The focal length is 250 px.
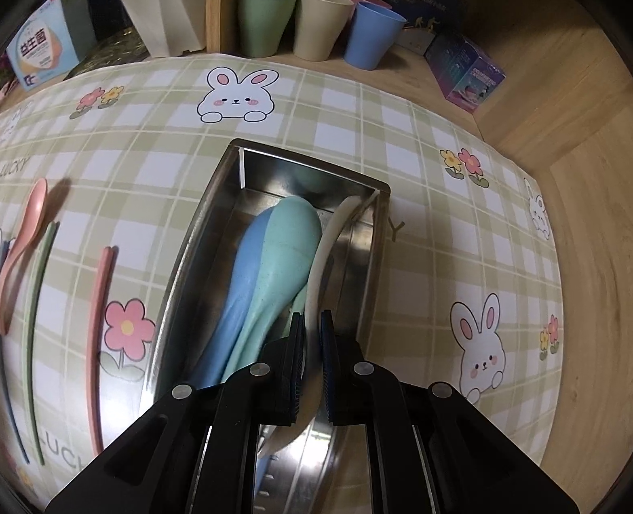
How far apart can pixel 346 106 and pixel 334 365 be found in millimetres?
233

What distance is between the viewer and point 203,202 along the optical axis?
0.11 m

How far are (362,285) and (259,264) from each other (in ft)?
0.18

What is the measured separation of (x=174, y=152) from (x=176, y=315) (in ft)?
0.44

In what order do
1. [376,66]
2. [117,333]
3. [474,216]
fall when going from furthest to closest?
[376,66] > [474,216] > [117,333]

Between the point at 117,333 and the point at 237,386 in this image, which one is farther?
the point at 117,333

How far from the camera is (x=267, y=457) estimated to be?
0.370 feet

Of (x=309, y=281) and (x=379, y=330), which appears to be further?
(x=379, y=330)

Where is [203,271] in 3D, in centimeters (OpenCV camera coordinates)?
(-6.2, 0.8, 12.7)

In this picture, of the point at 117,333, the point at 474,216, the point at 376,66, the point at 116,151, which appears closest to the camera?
the point at 117,333

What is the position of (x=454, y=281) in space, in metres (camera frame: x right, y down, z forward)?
(0.114, 0.020, 0.184)

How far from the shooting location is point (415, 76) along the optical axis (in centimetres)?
32.9

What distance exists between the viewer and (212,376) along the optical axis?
11.2cm

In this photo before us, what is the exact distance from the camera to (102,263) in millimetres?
122

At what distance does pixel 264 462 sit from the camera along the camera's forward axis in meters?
0.11

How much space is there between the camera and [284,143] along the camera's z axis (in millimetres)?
184

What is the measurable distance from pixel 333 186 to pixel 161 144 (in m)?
0.14

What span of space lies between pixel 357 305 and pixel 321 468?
0.09 m

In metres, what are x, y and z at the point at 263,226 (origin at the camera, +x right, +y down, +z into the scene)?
(-0.030, -0.017, 0.137)

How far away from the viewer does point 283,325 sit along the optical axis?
121mm

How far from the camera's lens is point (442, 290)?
0.583 feet

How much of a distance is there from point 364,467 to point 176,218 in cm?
21.4

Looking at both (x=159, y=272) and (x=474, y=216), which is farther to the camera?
(x=474, y=216)
